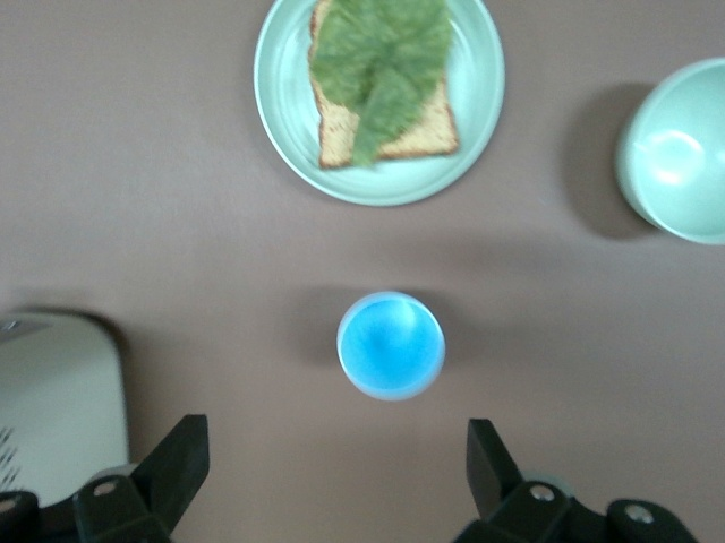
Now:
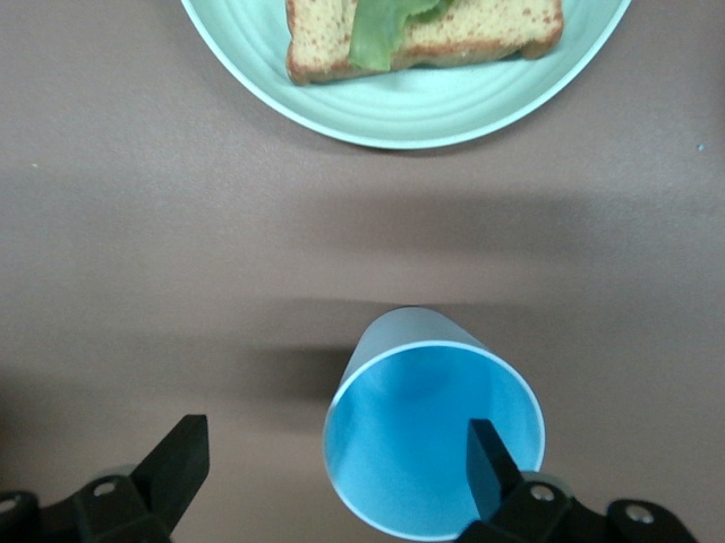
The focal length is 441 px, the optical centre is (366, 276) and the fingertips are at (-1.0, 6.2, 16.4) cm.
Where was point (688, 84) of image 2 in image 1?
[533, 169]
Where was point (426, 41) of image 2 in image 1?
[389, 151]
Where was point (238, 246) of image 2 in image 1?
[287, 256]
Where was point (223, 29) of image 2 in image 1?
[285, 144]
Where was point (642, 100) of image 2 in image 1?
[508, 178]
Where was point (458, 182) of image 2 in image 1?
[409, 223]
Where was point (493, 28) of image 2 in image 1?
[424, 145]
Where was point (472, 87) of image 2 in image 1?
[415, 172]
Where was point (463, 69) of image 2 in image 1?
[411, 162]
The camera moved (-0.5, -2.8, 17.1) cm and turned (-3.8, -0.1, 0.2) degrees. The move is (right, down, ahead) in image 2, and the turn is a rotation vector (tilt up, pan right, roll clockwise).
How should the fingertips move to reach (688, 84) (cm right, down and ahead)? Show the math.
In image 1: (533, 169)
Lens distortion: small
Without the rotation = (533, 169) rotated by (3.8, 0.1, -0.2) degrees = (537, 137)
Shift in x = 537 - 688 = -151 px
Pixels from centre = 537 - 366 = 171 px
Depth = (focal length * move right - pixels from centre * move ahead) / shift = (441 * (-0.5) - 171 * 17.1) / (-151) = (-220.5 - 2924.1) / (-151) = -3144.6 / (-151) = 20.8 cm
Right of the camera ~ 15.4 cm
Down from the camera ~ -9.2 cm
From the fingertips = (right, down, depth) - fingertips = (15.4, -9.2, 20.8) - (-1.0, 6.2, 16.4) = (16.4, -15.4, 4.4) cm
Between the fingers? no
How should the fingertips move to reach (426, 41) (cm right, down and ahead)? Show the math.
In image 1: (389, 151)
Lens distortion: small
Without the rotation = (389, 151) rotated by (3.8, 0.1, -0.2) degrees = (390, 119)
Shift in y = 119 - 41 = 78 px
Pixels from centre = 119 - 276 = -157 px
Depth = (focal length * move down - pixels from centre * move ahead) / shift = (441 * (-2.8) - (-157) * 17.1) / 78 = (-1234.8 - (-2684.7)) / 78 = 1449.9 / 78 = 18.6 cm
Right of the camera = (x - centre x) * depth / focal length = (426 - 366) * 18.6 / 441 = 2.5 cm
Down from the camera = (y - centre y) * depth / focal length = (41 - 276) * 18.6 / 441 = -9.9 cm
From the fingertips = (right, down, depth) - fingertips = (2.5, -9.9, 18.6) - (-1.0, 6.2, 16.4) = (3.5, -16.1, 2.2) cm
Between the fingers? no
